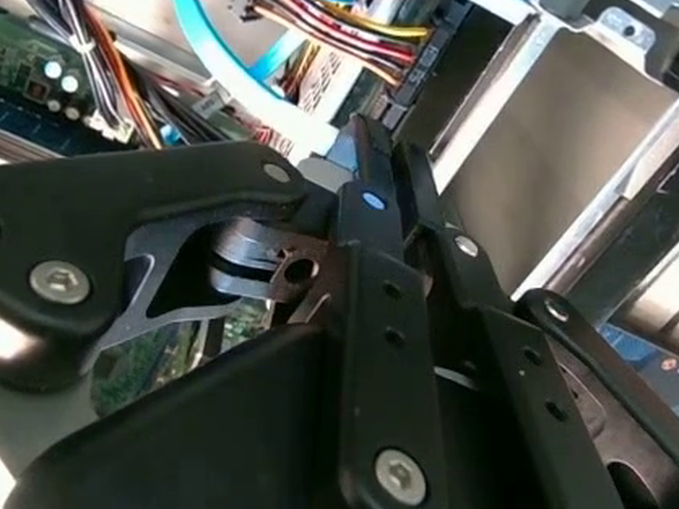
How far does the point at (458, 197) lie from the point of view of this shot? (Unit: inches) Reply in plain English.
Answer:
The camera is 12.6 inches from the point at (458, 197).
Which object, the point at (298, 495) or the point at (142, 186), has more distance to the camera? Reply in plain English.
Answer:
The more distant is the point at (142, 186).
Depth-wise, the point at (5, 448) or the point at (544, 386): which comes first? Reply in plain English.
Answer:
The point at (5, 448) is nearer.
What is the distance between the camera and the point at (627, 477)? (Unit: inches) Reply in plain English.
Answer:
The point at (627, 477) sits about 4.0 inches away.
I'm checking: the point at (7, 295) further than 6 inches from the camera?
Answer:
No
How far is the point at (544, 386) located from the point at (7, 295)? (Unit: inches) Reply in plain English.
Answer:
approx 2.7 inches
